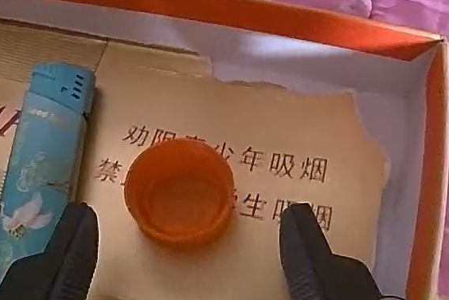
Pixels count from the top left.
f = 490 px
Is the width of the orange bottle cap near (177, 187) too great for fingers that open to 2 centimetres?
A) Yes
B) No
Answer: A)
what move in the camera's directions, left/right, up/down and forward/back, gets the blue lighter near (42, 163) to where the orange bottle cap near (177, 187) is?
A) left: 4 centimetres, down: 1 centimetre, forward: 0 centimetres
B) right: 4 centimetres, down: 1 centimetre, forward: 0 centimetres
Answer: B)
